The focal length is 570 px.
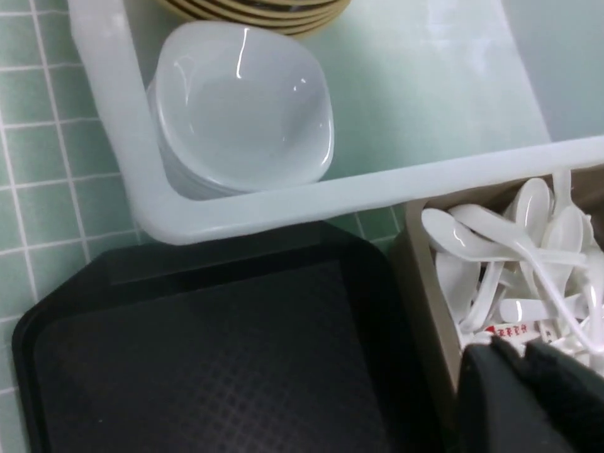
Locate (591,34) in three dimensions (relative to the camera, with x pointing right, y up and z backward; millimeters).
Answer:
(288, 191, -574)

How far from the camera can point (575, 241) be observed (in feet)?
1.611

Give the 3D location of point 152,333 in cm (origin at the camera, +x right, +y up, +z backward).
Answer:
(-11.2, -8.0, -42.7)

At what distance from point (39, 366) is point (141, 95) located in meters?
0.205

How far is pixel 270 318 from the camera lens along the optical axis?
0.464 meters

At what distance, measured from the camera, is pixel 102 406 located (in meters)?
0.401

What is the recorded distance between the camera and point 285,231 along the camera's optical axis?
461 millimetres

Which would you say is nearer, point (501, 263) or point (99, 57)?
point (99, 57)

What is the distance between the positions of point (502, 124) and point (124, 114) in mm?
431

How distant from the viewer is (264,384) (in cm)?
44.7

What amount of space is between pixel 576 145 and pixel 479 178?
9.9cm

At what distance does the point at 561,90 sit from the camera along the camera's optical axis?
0.615 m

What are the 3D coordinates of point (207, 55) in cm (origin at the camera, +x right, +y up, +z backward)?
(-6.7, 12.3, -41.1)

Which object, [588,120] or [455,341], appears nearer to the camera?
[455,341]

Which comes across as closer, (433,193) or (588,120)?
(433,193)

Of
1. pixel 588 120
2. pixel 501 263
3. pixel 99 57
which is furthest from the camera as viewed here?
pixel 588 120

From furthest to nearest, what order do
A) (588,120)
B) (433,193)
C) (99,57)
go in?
(588,120), (433,193), (99,57)

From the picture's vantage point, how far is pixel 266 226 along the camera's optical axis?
0.344 m

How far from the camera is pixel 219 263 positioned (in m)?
0.434

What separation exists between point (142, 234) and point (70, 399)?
13.0 cm

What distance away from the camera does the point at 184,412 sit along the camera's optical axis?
0.420m

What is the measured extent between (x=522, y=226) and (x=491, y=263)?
41mm

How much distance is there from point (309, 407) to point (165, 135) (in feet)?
0.791
